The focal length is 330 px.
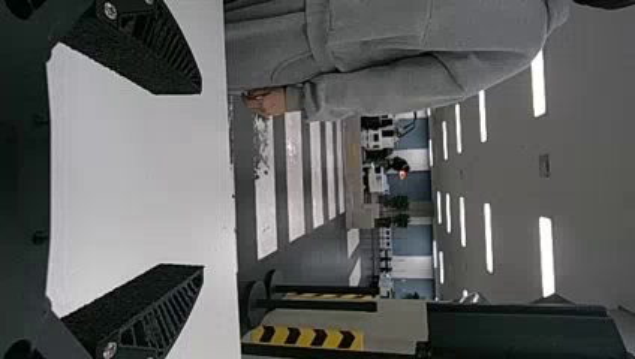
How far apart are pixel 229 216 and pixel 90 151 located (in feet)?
0.966

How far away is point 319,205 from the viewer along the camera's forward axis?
4465mm

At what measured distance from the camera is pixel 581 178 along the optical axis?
2901 millimetres

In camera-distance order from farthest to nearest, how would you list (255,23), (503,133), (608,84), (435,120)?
(435,120)
(503,133)
(608,84)
(255,23)

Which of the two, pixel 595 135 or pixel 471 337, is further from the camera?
pixel 595 135

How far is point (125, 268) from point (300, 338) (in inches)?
83.23

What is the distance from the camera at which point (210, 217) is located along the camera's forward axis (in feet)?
1.787

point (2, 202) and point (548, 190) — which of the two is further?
point (548, 190)

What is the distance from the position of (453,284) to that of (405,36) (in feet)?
32.401

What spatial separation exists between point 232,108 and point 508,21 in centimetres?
184.6

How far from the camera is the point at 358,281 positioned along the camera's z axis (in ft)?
27.223

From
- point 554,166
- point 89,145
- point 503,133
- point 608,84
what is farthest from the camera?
point 503,133

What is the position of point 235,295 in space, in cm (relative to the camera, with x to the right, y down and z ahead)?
(-16.5, 22.4, 61.7)

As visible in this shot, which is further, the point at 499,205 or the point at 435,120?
the point at 435,120

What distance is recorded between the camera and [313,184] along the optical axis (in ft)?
13.769

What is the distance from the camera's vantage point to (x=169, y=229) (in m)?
0.450

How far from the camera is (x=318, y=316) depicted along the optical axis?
2499mm

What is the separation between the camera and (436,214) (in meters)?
9.799

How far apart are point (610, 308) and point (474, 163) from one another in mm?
4511

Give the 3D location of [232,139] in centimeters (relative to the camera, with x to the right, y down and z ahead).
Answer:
(-59.9, -25.6, 217.4)

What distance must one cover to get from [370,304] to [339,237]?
367.5 cm

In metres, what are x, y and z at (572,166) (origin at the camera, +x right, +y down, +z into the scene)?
(2.360, -0.107, 3.041)

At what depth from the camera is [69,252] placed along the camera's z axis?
0.313m
